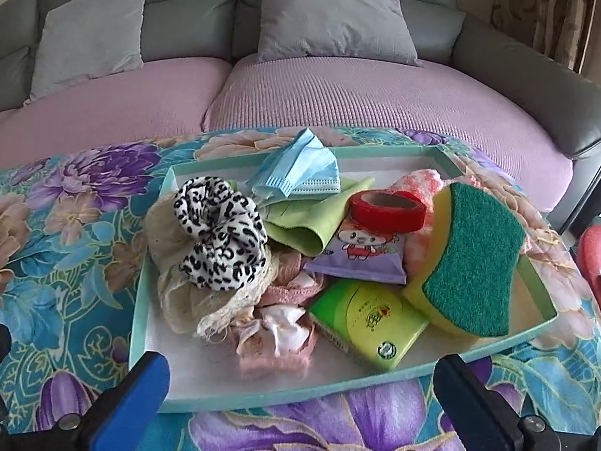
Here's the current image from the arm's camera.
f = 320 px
Operator: If the picture were gradually cropped from its left side, which of the blue face mask @ [303, 170] or the green-and-yellow sponge @ [461, 289] would survive longer?
Robot: the green-and-yellow sponge
Operator: From the camera's view, is the claim 'the green-and-yellow sponge @ [461, 289] is not left of the blue face mask @ [303, 170]' mistaken?
Robot: no
Operator: Cropping away the lower part of the picture bit by bit, which of the red tape roll @ [377, 210] or the green-and-yellow sponge @ [461, 289] is the last to remain?
Robot: the red tape roll
Operator: If you rotated this photo by 180 degrees, would the red tape roll @ [377, 210] be the lower of the two, compared with the green-and-yellow sponge @ [461, 289]?
Robot: yes
